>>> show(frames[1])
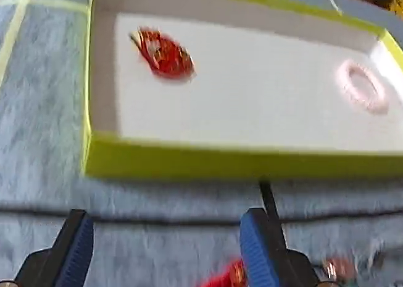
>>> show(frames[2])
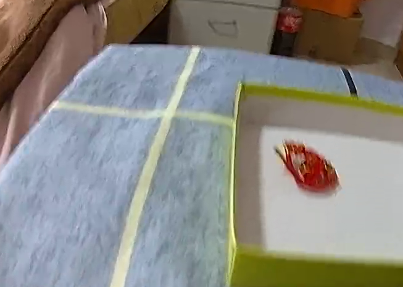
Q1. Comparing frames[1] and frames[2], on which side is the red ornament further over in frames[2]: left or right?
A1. right

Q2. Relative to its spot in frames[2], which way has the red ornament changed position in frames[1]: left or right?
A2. left

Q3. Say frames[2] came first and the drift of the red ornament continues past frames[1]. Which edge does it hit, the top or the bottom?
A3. the top

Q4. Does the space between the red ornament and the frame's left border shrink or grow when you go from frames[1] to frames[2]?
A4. grow

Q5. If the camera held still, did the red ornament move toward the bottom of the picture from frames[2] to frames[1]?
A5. no

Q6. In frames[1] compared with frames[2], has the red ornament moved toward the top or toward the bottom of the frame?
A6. toward the top

